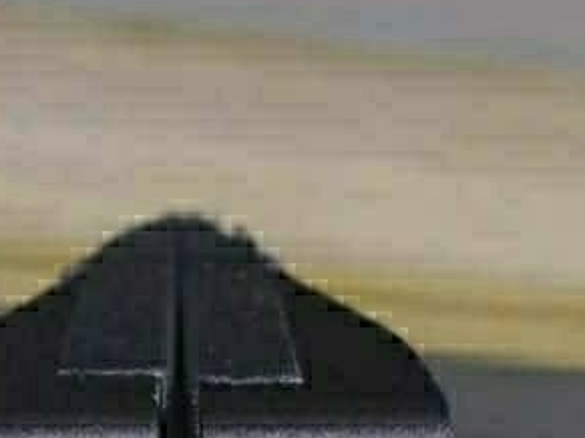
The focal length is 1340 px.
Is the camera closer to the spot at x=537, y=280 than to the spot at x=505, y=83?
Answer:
Yes
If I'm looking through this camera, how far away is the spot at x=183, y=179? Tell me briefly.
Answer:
Maybe 4 ft.
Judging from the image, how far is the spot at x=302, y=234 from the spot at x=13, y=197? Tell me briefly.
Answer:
Looks like 1 ft.
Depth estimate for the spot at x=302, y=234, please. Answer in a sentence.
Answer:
It's roughly 4 ft from the lens.
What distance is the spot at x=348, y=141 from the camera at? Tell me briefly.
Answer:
Looks like 5 ft.
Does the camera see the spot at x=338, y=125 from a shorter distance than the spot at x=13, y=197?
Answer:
No
